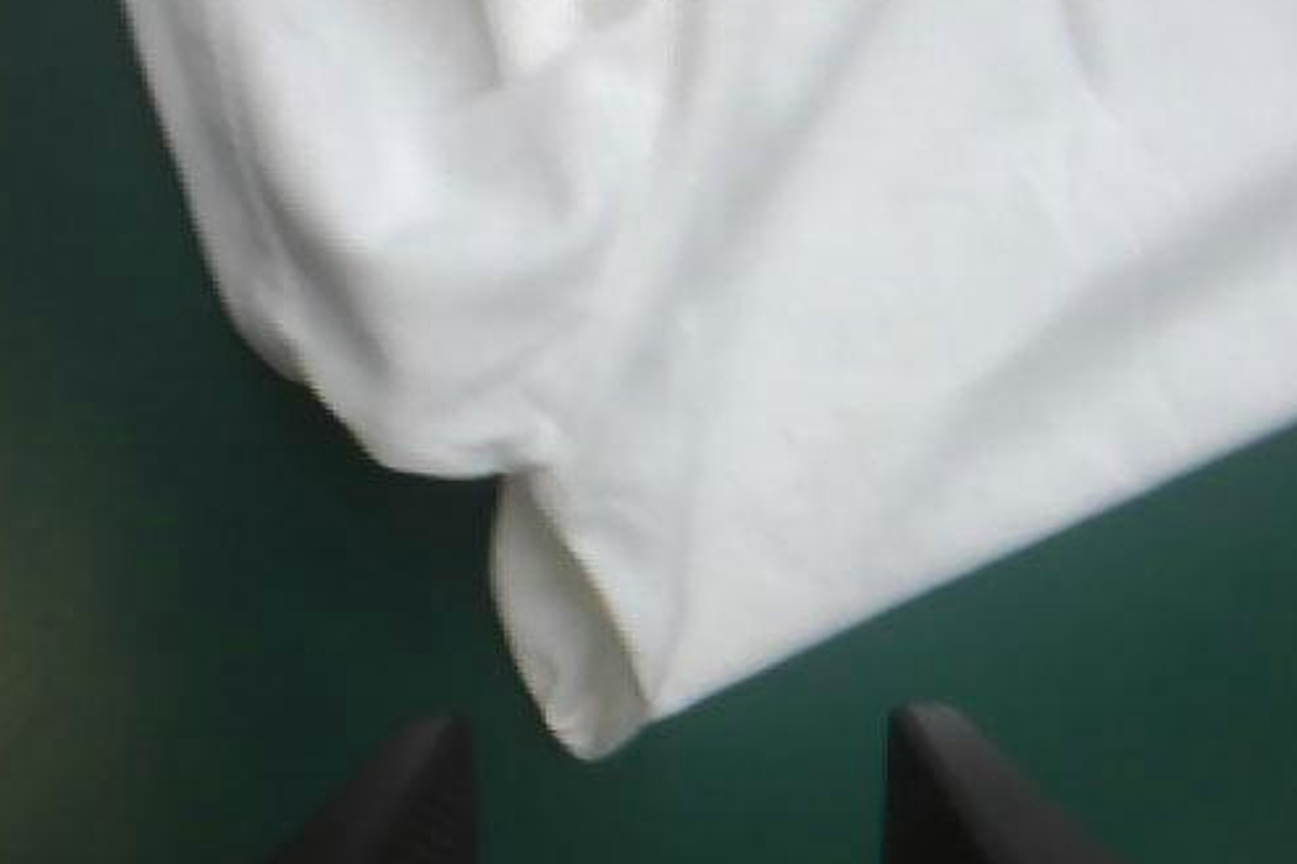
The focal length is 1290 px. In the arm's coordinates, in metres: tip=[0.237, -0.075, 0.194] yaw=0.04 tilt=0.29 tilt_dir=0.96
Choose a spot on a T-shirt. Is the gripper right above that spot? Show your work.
T-shirt: at (893, 242)
Where the gripper would land: (569, 567)
Offset right in the image ≈ 0.058 m
Offset up in the image ≈ 0.055 m
Image right, in the arm's axes = (cos(yaw), sin(yaw)) = (cos(0.04), sin(0.04)) = (0.999, 0.040)
Image up, in the arm's axes = (-sin(yaw), cos(yaw)) = (-0.040, 0.999)
Move = offset right × image right + offset up × image up = 0.058 × (0.999, 0.040) + 0.055 × (-0.040, 0.999) = (0.056, 0.057) m
Goal = tip + move = (0.237, -0.075) + (0.056, 0.057) = (0.293, -0.018) m
Length of the move = √(0.056² + 0.057²) = 0.080 m
Lined up (within 0.02 m)? 0.080 ≥ 0.02, so no
